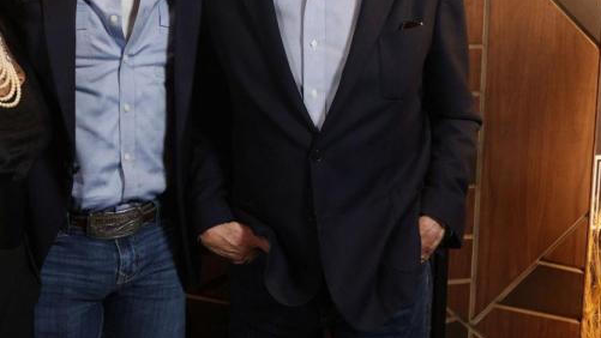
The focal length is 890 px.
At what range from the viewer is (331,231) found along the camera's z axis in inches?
73.3

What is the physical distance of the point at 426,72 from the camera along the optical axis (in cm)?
198

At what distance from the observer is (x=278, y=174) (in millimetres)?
1878

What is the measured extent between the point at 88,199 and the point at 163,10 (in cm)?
44

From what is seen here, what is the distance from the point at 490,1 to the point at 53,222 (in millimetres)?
1380

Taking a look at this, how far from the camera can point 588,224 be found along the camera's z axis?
2743 mm

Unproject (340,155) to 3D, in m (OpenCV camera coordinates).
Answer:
(0.08, -0.03, 1.85)

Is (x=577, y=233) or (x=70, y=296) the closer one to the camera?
(x=70, y=296)

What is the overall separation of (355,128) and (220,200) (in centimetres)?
34

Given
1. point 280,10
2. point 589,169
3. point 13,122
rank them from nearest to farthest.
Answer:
point 13,122 < point 280,10 < point 589,169

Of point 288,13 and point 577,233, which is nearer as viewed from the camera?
point 288,13

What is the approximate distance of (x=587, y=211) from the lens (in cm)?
274

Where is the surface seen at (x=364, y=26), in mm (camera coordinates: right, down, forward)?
(127, -288, 1819)

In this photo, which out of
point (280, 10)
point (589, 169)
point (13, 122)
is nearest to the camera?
point (13, 122)

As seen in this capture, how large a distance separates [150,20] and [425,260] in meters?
0.79

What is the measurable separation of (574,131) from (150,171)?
1.34m

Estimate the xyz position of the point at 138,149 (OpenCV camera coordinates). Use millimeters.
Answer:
(-348, -42, 1888)

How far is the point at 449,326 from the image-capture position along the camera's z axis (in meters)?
2.71

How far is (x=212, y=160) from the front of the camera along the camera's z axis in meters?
1.97

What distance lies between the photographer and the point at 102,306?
1993 millimetres

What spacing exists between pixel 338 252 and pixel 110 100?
1.88ft

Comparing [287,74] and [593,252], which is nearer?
[287,74]

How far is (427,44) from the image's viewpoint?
6.25 ft
